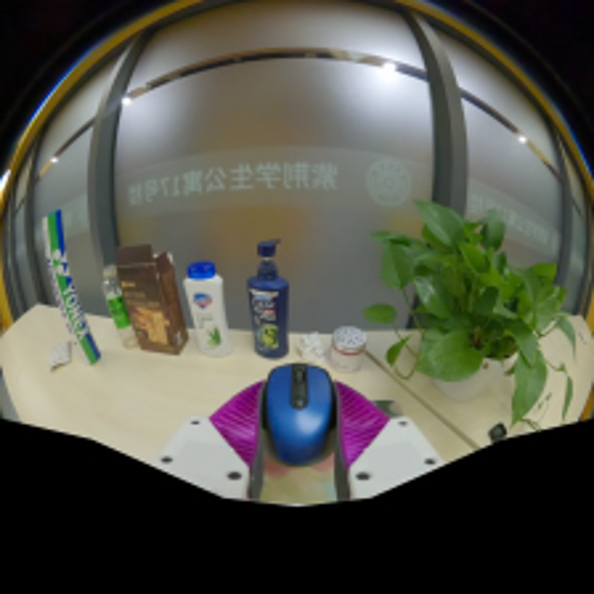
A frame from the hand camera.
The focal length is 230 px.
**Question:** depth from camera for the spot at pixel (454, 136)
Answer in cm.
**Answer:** 33.5 cm

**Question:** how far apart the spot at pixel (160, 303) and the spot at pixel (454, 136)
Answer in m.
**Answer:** 0.750 m

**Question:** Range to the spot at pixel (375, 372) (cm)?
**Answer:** 44.4 cm

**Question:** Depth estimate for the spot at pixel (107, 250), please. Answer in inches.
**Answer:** 21.0 in

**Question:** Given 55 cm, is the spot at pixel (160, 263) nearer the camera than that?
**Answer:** yes

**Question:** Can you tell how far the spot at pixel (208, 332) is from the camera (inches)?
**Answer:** 17.6 in

